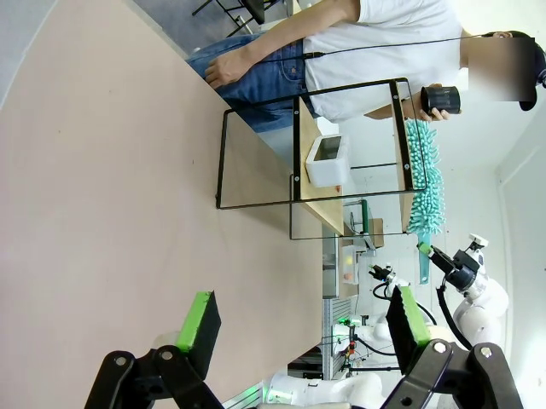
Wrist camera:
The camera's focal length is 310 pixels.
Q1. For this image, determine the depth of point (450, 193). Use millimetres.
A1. 3279 millimetres, roughly.

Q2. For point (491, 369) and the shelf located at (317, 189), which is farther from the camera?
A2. The shelf located at (317, 189) is further.

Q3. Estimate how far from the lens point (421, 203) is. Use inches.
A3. Roughly 26.7 inches.

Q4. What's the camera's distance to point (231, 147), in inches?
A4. The depth is 24.5 inches.

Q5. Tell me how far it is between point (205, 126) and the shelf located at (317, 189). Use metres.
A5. Around 0.239 metres, point to point.

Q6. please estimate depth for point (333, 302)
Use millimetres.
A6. About 2145 millimetres from the camera.

